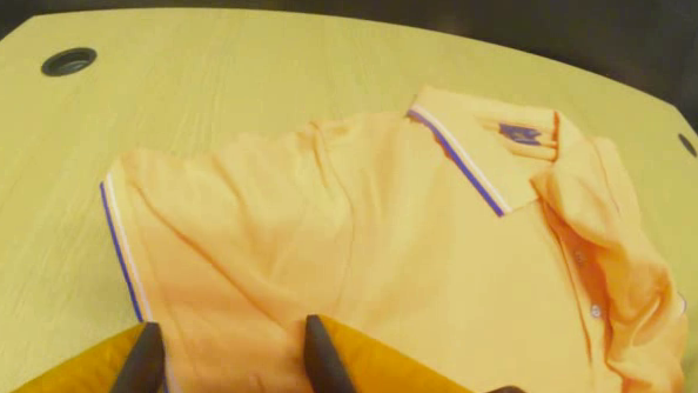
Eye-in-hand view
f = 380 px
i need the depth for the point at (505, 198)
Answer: 24.2 cm
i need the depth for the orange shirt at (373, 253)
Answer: 19.0 cm
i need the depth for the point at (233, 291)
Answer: 15.6 cm
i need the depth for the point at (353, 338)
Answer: 13.9 cm
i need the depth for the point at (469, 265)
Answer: 20.5 cm
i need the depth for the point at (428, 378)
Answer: 11.0 cm
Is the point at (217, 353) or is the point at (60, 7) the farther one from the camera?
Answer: the point at (60, 7)
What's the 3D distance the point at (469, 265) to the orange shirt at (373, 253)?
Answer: 6.0 cm
